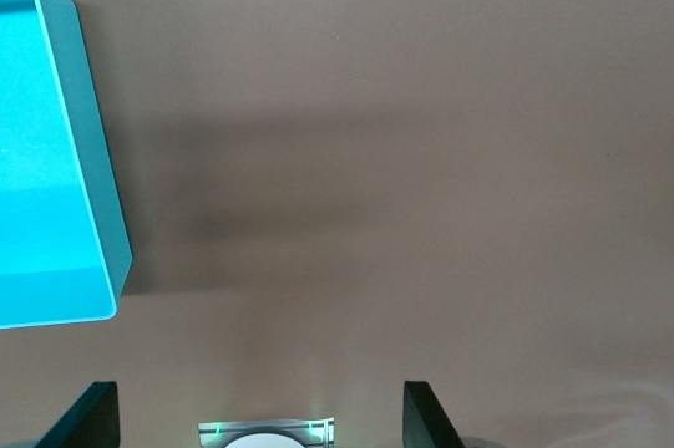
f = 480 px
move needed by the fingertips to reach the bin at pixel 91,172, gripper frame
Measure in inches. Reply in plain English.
I'd say 7.1 in left, 2.7 in up and 11.7 in forward.
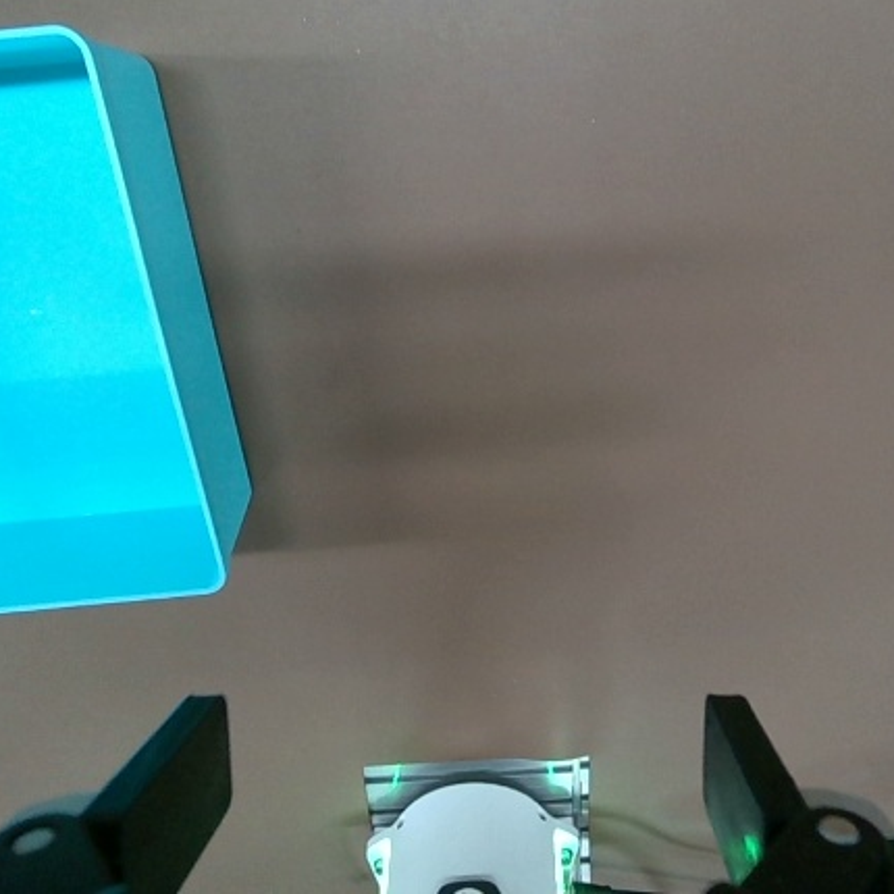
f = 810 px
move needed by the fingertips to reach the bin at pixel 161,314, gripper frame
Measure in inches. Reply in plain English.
I'd say 7.0 in left, 3.4 in up and 10.4 in forward.
